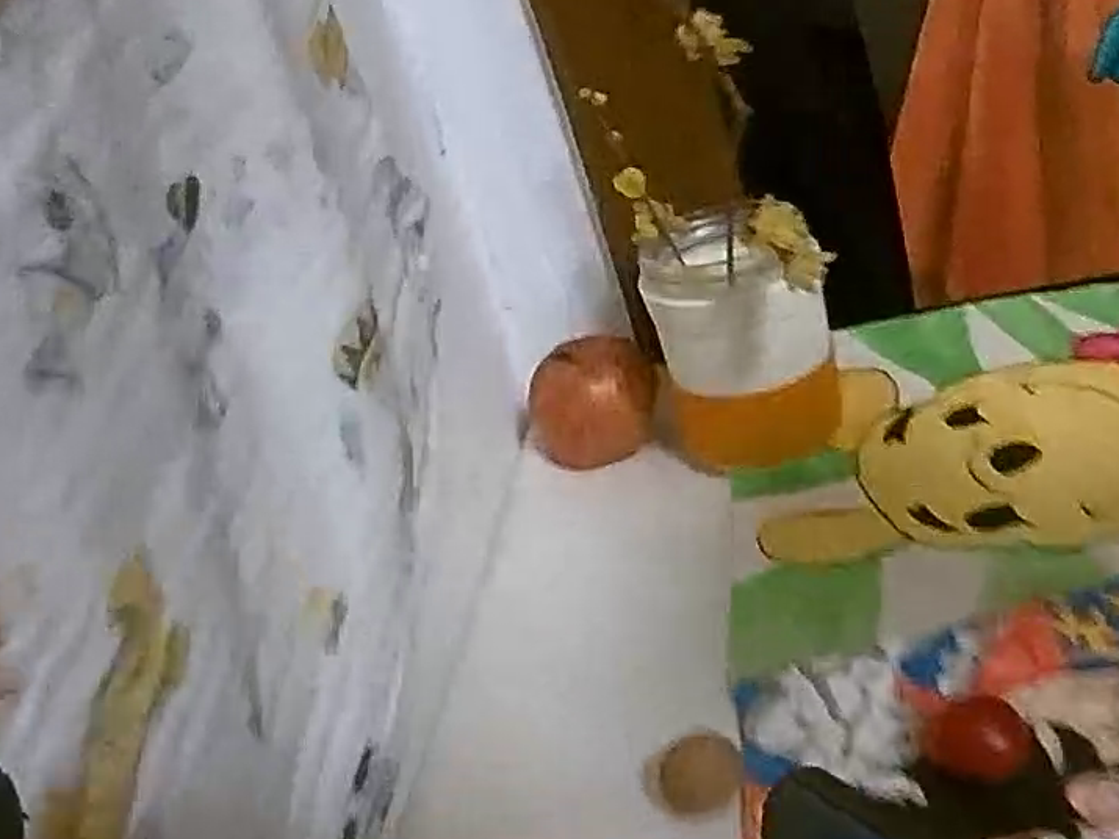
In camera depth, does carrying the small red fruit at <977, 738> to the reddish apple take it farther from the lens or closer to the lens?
Farther

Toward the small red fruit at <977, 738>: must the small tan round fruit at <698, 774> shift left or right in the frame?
Right

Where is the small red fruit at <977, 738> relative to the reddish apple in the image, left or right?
Right

